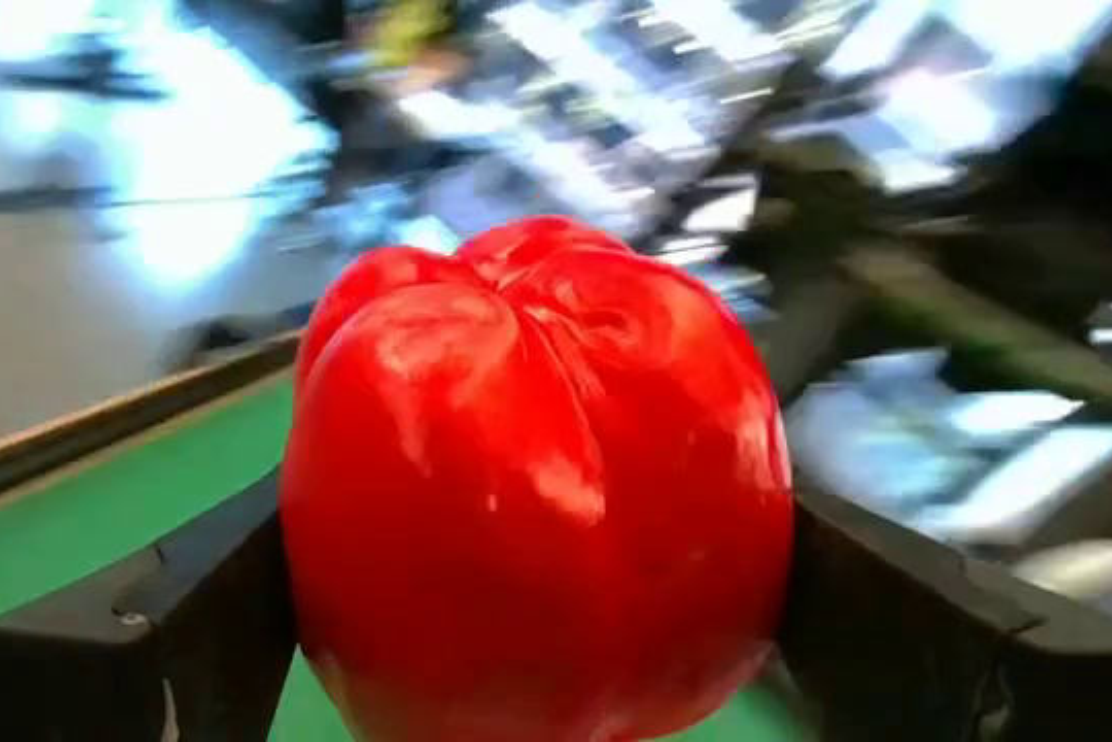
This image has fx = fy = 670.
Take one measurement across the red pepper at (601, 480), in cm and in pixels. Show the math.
True span ≈ 6.4 cm
Edge pixels: (283, 480), (787, 480)
Span in pixels = 787 - 283 = 504 px
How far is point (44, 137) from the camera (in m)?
2.15
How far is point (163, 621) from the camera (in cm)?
6.2
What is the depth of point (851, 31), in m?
2.40
